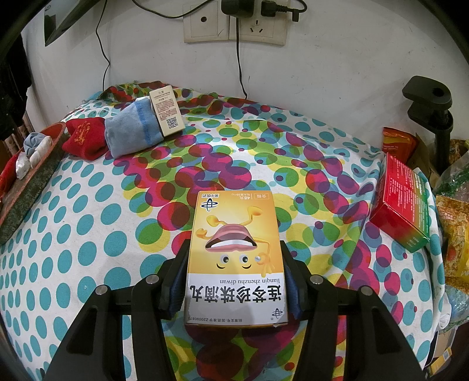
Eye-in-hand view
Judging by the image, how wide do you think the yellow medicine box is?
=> 4.9 centimetres
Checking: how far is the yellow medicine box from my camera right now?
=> 9.1 centimetres
